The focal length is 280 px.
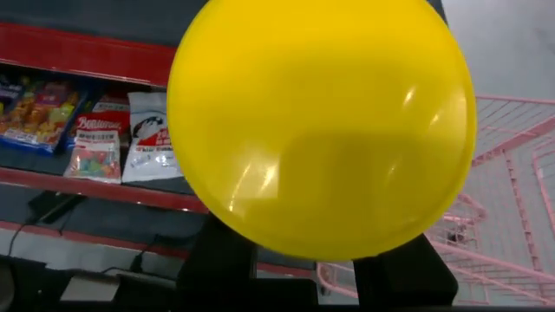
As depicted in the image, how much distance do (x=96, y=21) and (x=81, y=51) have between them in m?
0.033

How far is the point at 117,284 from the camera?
0.281 m

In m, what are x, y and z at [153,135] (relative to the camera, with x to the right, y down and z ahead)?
(-0.287, -0.049, 0.659)

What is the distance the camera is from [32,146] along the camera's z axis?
0.645m

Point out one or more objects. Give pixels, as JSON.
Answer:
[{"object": "yellow-lidded can", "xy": [321, 121]}, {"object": "pink wire cart", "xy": [512, 199]}]

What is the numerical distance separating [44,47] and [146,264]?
0.923m

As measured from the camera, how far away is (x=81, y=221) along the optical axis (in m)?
1.010

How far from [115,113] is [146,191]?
0.696 feet

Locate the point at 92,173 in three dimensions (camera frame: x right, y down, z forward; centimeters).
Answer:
(-42.2, 4.0, 64.3)

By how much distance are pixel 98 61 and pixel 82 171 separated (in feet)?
1.573

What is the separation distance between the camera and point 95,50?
265 mm

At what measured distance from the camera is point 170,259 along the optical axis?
1.022m

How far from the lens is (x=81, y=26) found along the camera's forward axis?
0.865 feet

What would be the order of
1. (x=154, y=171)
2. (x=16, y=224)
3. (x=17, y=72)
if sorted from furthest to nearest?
(x=16, y=224) > (x=17, y=72) > (x=154, y=171)

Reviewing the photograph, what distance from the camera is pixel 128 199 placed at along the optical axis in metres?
0.666

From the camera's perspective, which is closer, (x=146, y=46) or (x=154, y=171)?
(x=146, y=46)

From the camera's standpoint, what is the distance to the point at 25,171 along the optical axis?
646 mm

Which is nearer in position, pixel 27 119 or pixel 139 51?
pixel 139 51
